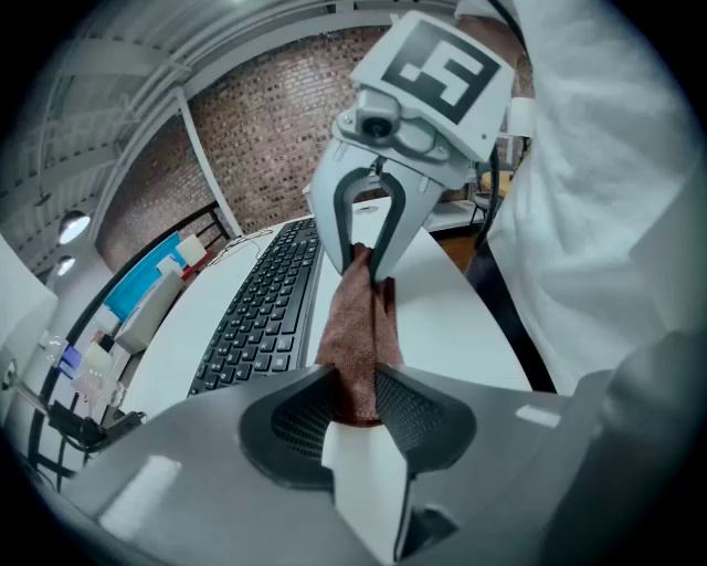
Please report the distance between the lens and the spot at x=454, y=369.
Close to 11.0 cm.
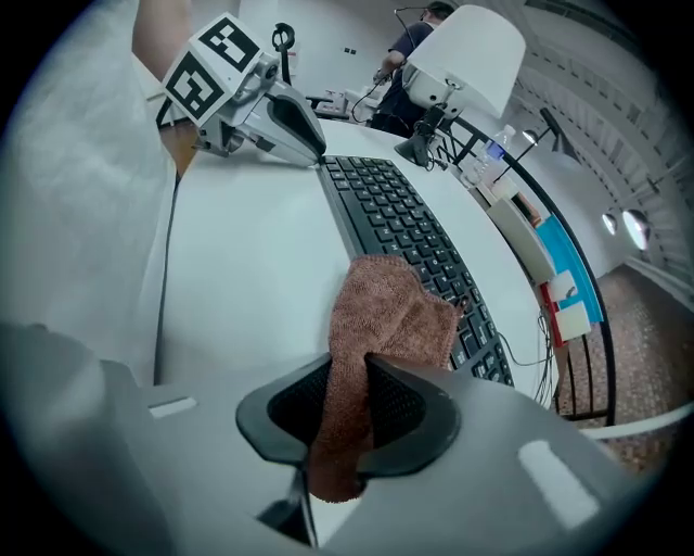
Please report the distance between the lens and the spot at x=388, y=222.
Close to 16.2 cm.
